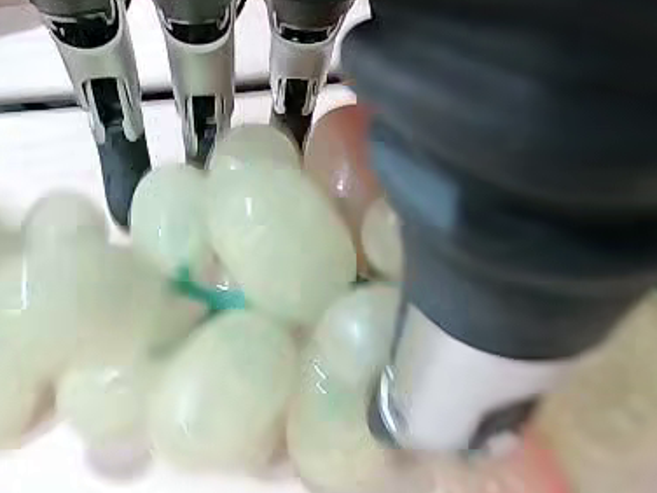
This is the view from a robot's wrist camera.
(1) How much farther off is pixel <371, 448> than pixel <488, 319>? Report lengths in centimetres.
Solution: 3.2
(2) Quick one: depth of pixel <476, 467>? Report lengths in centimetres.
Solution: 9.8
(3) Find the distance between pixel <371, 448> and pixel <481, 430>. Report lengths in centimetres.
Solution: 2.2
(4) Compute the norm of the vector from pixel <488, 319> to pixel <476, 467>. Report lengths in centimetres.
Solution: 4.1
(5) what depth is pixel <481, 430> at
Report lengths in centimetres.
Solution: 9.1
